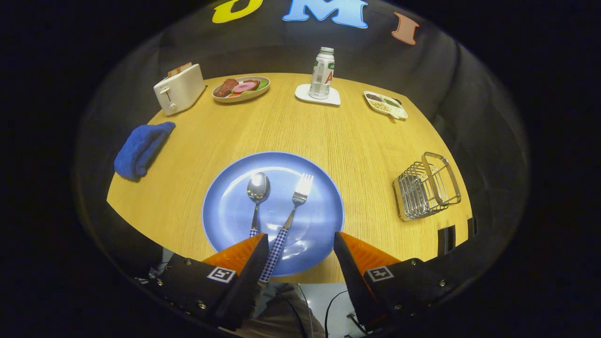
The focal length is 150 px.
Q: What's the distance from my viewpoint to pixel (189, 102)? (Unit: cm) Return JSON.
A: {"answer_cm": 36.1}
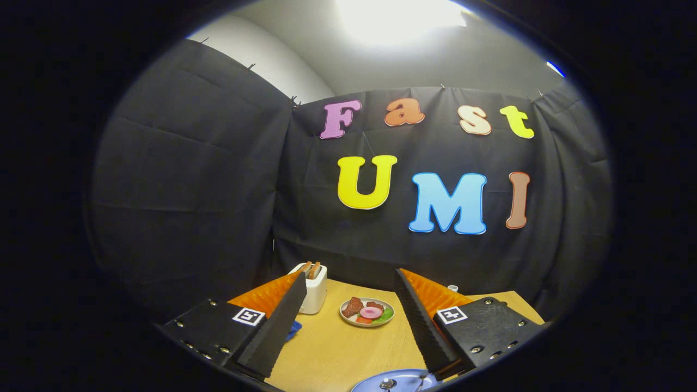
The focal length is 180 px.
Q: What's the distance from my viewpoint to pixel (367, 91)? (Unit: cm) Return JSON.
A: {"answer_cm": 97.9}
